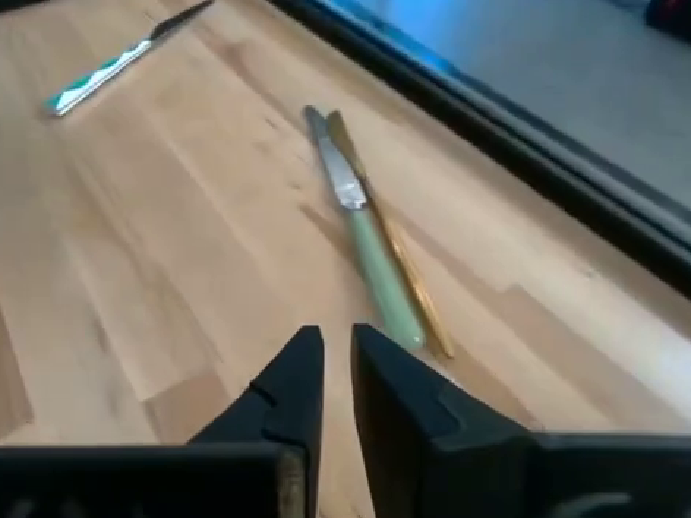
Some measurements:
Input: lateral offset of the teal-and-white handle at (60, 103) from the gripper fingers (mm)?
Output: 191 to the left
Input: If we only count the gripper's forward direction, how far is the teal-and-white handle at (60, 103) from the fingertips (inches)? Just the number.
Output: 11.4
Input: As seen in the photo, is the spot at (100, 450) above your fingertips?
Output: no
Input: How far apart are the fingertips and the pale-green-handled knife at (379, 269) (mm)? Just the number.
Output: 166
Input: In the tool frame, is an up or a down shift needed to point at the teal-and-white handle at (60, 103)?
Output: up
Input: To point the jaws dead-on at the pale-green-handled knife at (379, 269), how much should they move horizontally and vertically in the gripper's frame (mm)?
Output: 39 to the right, then 42 down
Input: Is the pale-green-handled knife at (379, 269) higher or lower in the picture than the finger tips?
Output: higher
